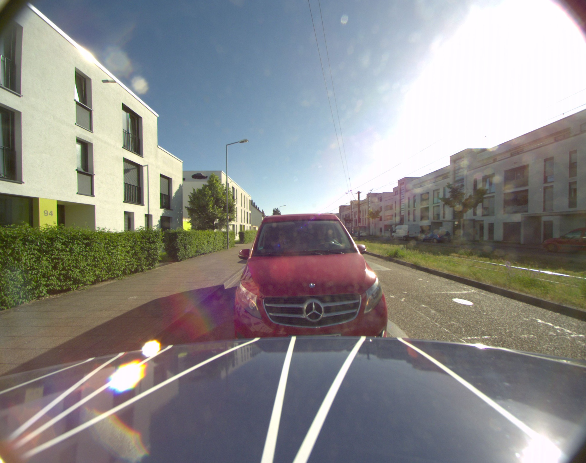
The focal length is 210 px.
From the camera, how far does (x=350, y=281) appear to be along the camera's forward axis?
8.14 ft

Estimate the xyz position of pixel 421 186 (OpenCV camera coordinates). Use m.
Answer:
(27.01, -10.09, 43.81)

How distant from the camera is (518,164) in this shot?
22961 millimetres

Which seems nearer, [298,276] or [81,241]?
[298,276]

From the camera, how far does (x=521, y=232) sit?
19.8m

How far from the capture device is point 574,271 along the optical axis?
8149 millimetres

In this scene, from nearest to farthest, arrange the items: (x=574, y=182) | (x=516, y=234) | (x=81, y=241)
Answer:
(x=81, y=241) → (x=574, y=182) → (x=516, y=234)

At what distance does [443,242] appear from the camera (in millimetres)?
25638

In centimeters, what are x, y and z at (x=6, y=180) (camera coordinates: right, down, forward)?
(-911, -168, 651)

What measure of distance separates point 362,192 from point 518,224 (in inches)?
683

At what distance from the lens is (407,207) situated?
44676mm

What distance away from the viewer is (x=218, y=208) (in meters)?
17.1

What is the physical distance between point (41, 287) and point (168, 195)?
476 inches

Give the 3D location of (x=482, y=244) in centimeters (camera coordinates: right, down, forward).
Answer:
(1987, 111, 2169)

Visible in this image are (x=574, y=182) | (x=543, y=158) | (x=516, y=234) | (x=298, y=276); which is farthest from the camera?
(x=516, y=234)

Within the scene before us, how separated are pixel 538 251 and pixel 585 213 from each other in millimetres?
4541

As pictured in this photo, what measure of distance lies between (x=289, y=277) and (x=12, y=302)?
5.43 m

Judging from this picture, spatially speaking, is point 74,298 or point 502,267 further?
point 502,267

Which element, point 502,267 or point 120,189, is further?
point 120,189

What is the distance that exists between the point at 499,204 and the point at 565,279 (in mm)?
24935

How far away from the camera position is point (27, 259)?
4.05 metres

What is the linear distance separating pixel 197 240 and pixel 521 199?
34.5 meters

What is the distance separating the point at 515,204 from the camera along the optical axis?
24.4 m
